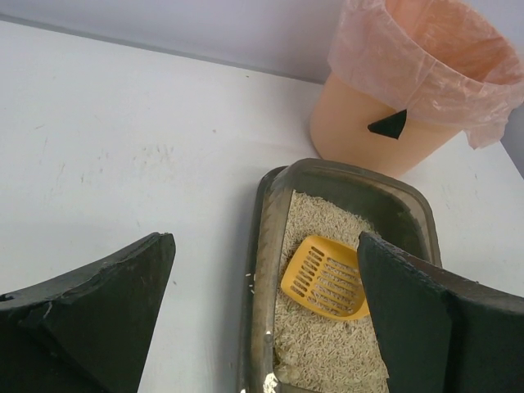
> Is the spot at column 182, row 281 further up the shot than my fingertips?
no
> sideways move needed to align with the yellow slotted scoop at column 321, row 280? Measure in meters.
0.078 meters right
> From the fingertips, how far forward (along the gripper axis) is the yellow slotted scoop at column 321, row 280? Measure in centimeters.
about 11.2 centimeters
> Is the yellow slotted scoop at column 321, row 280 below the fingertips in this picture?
yes
